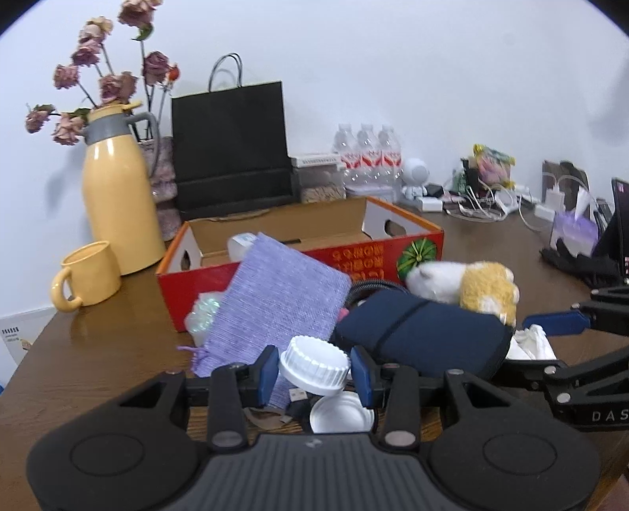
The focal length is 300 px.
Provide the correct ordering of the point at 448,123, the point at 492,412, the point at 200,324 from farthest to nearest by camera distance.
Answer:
the point at 448,123
the point at 200,324
the point at 492,412

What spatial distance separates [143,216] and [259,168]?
26.9cm

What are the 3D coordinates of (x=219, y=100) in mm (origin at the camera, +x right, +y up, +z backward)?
(-204, 342, -551)

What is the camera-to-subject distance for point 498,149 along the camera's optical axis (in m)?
0.855

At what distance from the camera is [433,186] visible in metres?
0.817

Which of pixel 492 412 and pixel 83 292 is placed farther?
pixel 83 292

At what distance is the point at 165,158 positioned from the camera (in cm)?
56.3

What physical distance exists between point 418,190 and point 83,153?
36.99 inches

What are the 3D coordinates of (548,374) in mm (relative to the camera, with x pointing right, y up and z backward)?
(123, -58, -107)

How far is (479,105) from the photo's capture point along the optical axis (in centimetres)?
78.3

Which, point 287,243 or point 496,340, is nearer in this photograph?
point 496,340

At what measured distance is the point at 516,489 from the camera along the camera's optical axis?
0.105 feet

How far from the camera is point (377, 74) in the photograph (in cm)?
69.4

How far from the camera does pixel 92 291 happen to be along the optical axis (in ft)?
1.164

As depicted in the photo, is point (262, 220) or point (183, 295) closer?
point (183, 295)

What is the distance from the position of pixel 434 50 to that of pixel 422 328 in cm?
90.9

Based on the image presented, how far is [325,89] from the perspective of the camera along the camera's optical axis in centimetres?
68.5

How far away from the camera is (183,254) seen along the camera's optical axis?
14.89 inches

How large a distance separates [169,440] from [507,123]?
1.198 m

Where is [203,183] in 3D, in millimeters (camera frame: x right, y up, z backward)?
(-242, 162, -600)

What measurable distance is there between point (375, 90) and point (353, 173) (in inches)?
10.24

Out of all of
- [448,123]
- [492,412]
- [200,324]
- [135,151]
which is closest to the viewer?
[492,412]

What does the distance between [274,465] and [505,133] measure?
3.835ft
